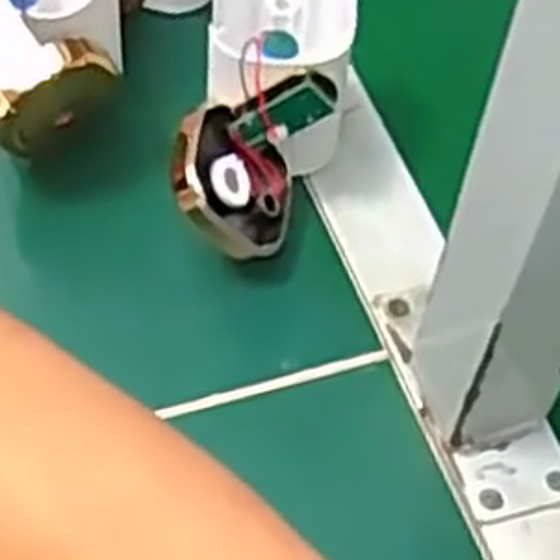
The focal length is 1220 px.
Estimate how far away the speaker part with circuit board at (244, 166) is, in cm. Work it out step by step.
Edge pixels: (267, 88), (265, 260)
Actual size ≈ 6.4 cm
Size in the image = √((267 - 265)² + (260 - 88)²) = 172 px
Depth = focal length × actual size / size in the image = 1220 × 6.4 / 172 = 45.4 cm
